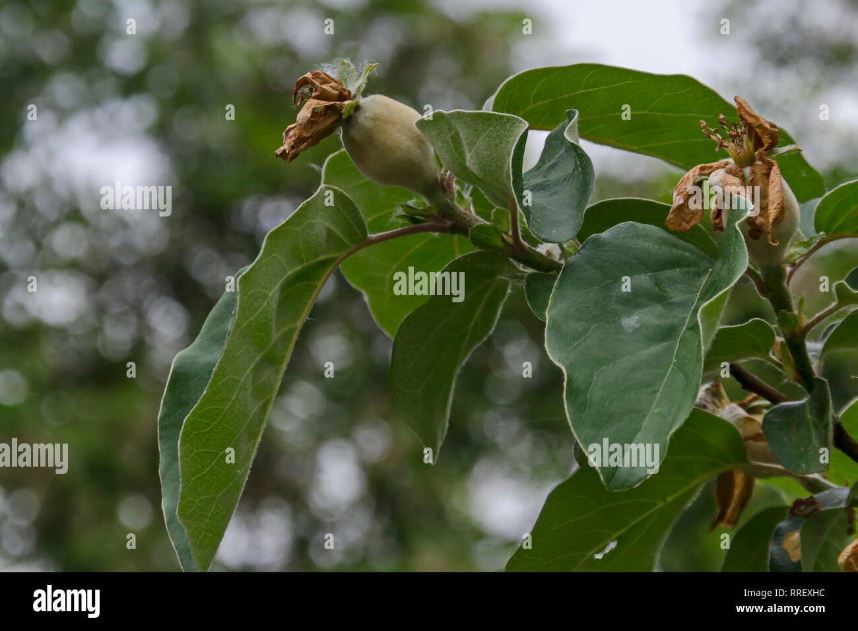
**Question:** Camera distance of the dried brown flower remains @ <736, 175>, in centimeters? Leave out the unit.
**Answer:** 32.0

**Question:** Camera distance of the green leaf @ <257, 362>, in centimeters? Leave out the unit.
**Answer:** 32.0

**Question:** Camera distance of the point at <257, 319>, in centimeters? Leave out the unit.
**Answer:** 31.5

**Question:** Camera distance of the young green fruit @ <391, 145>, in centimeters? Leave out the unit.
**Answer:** 32.7

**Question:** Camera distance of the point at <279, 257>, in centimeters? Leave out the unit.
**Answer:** 31.7

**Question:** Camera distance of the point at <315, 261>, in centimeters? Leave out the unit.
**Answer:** 33.1

